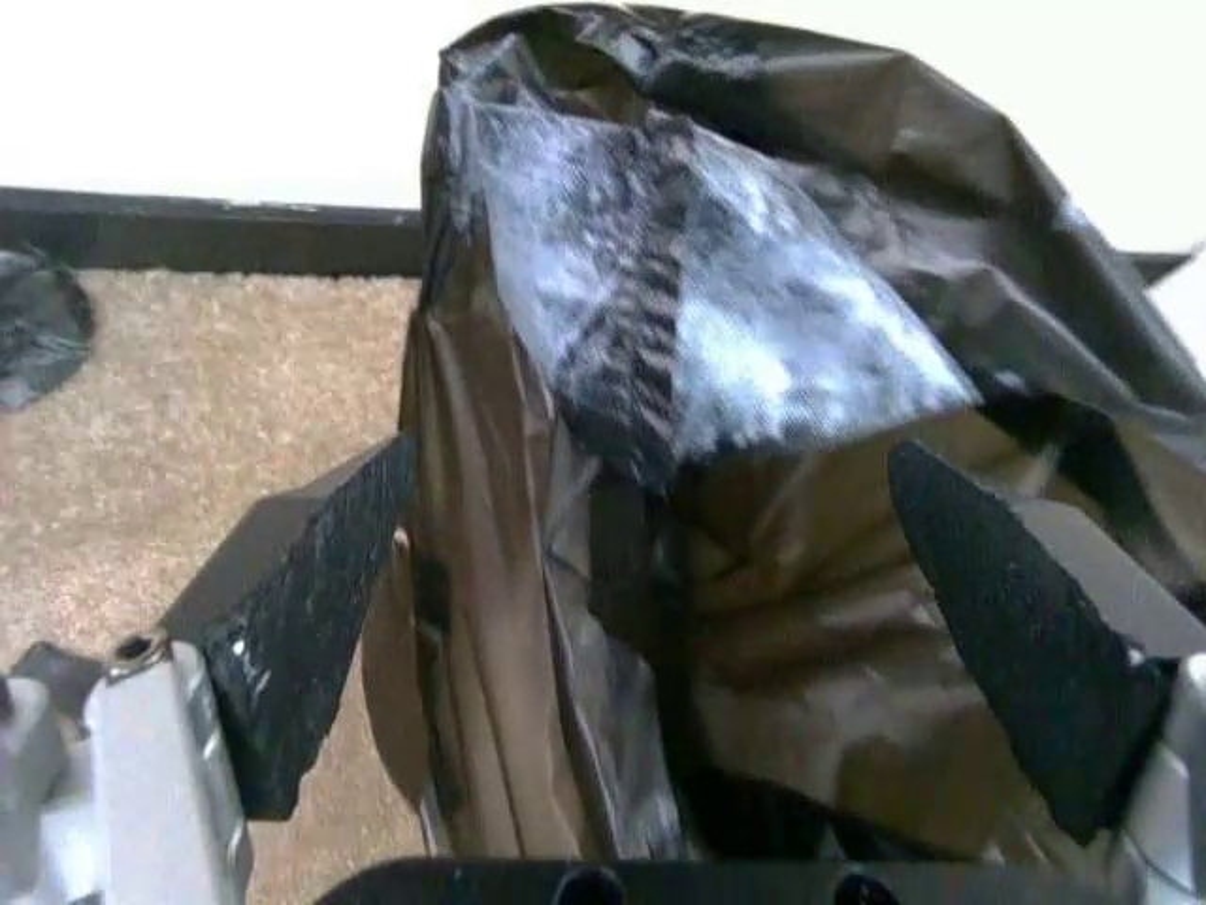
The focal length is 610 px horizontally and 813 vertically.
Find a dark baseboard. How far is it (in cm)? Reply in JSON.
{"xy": [208, 230], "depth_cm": 39.1}
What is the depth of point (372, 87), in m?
0.35
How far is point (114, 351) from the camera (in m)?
0.38
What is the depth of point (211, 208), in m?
0.38
